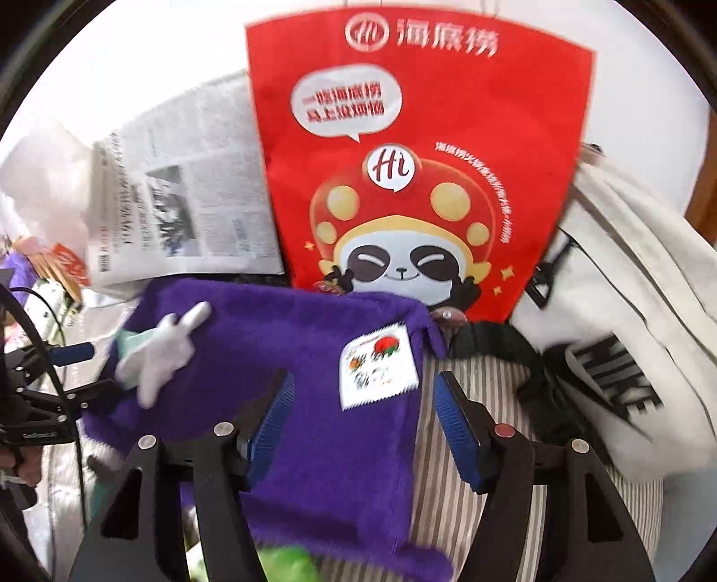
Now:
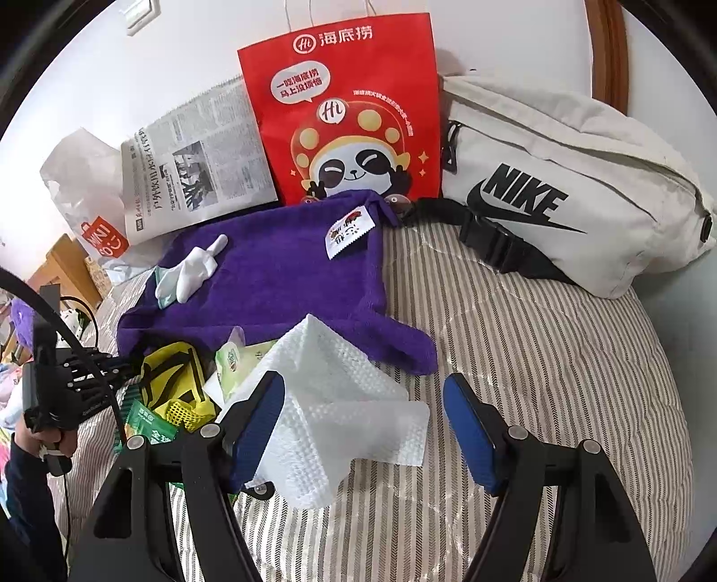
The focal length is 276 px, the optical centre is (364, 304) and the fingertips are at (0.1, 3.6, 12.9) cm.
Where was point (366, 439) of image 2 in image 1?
out of view
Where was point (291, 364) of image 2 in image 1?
out of view
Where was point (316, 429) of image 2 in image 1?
out of view
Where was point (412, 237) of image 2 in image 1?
[458, 380]
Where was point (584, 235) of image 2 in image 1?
[651, 444]
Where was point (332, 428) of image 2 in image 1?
out of view
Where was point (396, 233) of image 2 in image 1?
[439, 368]
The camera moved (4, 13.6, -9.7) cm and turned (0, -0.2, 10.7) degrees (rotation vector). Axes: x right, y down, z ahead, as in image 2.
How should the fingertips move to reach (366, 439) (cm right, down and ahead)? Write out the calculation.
In image 1: out of view, so can't triangulate
Depth by eye ≈ 16.8 cm
Right of the camera ≈ 0.2 cm
Down from the camera ≈ 9.0 cm
Offset = (right, down, depth) - fingertips = (0.2, 9.0, 16.8) - (0.1, 3.6, 12.9) = (0.1, 5.4, 3.9) cm
If I closed now, would that point be between the fingertips? no
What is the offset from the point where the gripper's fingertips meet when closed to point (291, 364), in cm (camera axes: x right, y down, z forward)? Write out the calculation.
In image 1: out of view, so can't triangulate
Depth by eye ≈ 14.7 cm
Right of the camera ≈ -4.0 cm
Down from the camera ≈ 3.3 cm
Offset = (right, down, depth) - fingertips = (-4.0, 3.3, 14.7) - (0.1, 3.6, 12.9) = (-4.1, -0.3, 1.8) cm
If I closed now, would that point be between the fingertips? no
